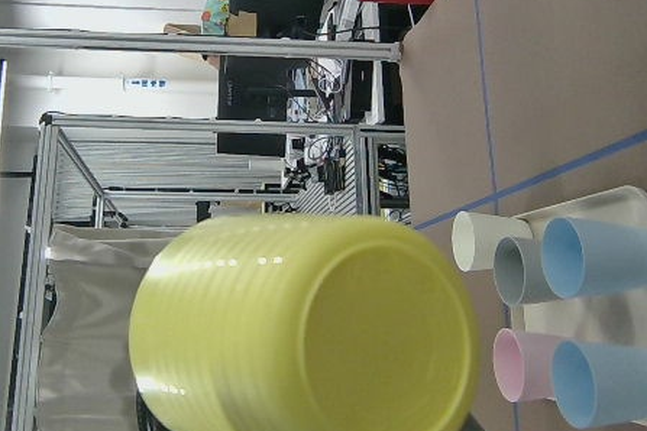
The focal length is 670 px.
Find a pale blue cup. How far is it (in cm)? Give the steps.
Position in the image: (605, 385)
Opposite edges: (612, 344), (612, 424)
Size in the image = 424 - 344 = 80 px
True size ≈ 6.8 cm
Distance from the camera = focal length * true size / size in the image = 670 * 6.8 / 80 = 57.0 cm
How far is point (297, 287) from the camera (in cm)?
20.6
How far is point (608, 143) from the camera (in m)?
0.704
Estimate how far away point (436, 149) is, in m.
1.226
